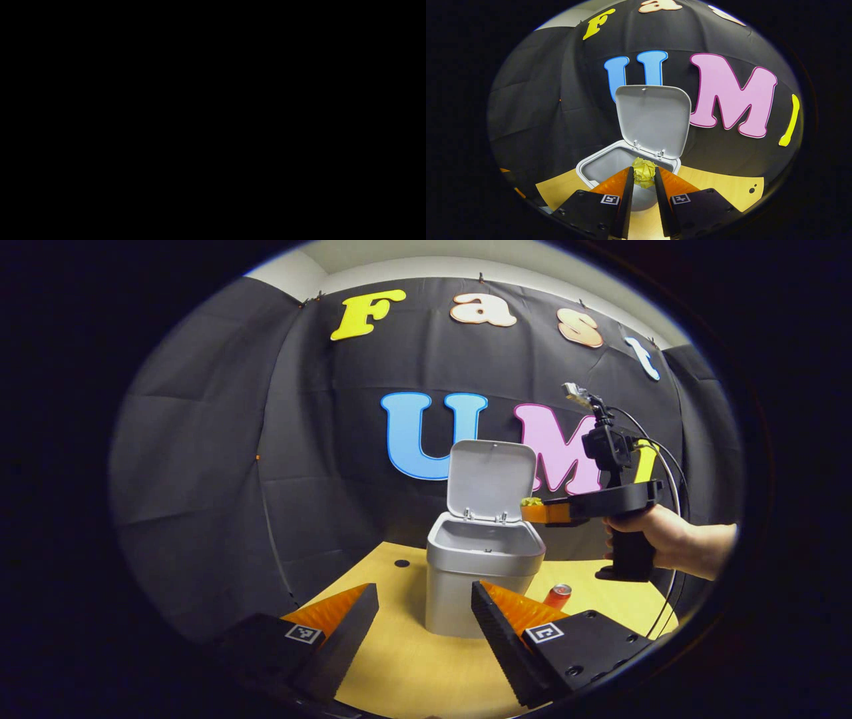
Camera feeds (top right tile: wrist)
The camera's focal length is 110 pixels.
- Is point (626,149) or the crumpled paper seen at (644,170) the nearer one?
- the crumpled paper seen at (644,170)
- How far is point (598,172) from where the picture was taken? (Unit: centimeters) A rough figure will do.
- 27 centimeters
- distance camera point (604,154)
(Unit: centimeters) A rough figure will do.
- 29 centimeters
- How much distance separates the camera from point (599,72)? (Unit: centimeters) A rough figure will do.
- 47 centimeters
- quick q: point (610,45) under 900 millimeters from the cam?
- yes
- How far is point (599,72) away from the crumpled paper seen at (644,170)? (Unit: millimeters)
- 541 millimeters
